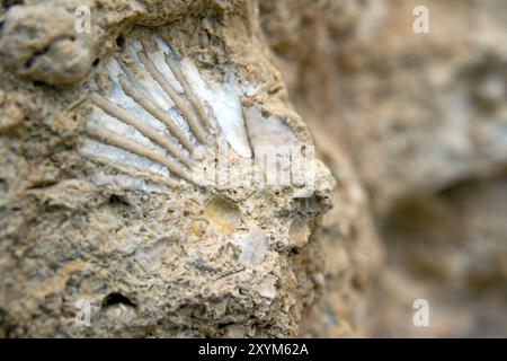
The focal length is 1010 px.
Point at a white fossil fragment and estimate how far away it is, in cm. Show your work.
Pixel: (160, 116)
Edges: (92, 107), (243, 125)
Size in pixels = √((243 - 92)² + (125 - 107)²) = 152 px
True size ≈ 3.8 cm
Distance from the camera = focal length · true size / size in pixels = 1010 · 3.8 / 152 = 25.2 cm
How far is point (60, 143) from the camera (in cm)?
24.2
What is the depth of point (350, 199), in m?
0.33
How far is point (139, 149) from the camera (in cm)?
24.7
